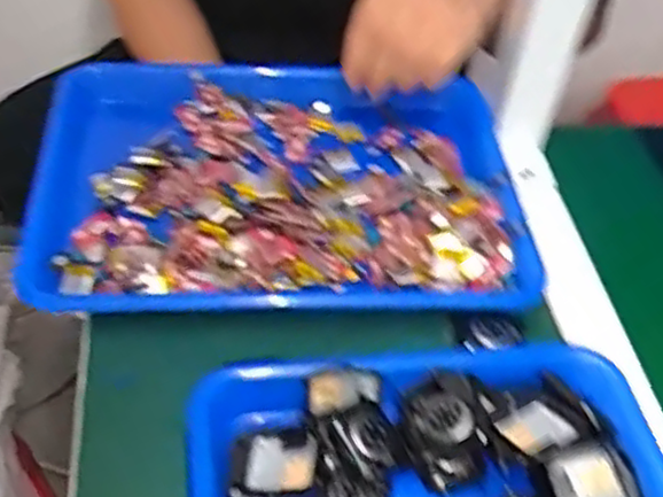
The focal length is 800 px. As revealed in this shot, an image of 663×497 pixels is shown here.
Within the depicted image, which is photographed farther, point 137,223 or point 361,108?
point 361,108

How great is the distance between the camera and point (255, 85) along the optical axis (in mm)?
629

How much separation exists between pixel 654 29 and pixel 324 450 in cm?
112.5

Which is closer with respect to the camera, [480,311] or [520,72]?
[480,311]

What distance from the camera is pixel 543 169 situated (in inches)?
24.17

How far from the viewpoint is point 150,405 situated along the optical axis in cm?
52.0

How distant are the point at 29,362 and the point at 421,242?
1.017 m

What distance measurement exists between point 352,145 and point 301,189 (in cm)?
7.3

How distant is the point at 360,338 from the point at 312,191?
0.390 feet

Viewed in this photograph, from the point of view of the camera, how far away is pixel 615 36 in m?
1.307

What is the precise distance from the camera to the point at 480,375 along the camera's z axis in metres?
0.461

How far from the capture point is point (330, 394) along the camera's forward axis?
442 millimetres

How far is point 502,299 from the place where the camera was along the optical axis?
50.5 cm

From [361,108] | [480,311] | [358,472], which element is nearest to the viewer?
[358,472]

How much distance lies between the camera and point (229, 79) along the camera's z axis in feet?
2.073

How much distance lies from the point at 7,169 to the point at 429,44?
0.576 metres

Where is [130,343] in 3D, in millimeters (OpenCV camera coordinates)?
(-124, 59, 491)

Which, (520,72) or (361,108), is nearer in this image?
(520,72)

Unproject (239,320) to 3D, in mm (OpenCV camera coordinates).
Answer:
(-58, 45, 497)

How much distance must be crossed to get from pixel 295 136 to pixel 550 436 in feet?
0.994

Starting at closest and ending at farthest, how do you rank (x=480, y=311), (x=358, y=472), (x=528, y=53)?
(x=358, y=472) < (x=480, y=311) < (x=528, y=53)

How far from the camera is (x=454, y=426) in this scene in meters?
0.414

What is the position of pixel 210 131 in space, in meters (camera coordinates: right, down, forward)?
(-0.092, -0.089, 0.606)
